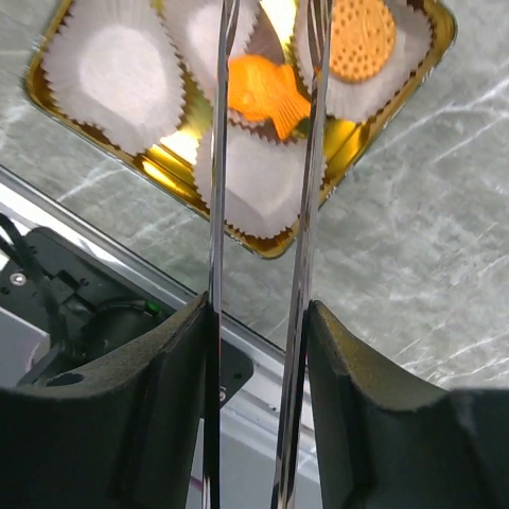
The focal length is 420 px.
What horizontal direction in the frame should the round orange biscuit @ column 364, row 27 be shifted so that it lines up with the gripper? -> left
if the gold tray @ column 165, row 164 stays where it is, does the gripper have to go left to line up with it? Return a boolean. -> true
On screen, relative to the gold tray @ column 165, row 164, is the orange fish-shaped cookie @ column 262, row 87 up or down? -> up
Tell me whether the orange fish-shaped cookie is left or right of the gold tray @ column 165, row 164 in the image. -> right
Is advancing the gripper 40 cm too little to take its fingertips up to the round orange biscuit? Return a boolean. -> false
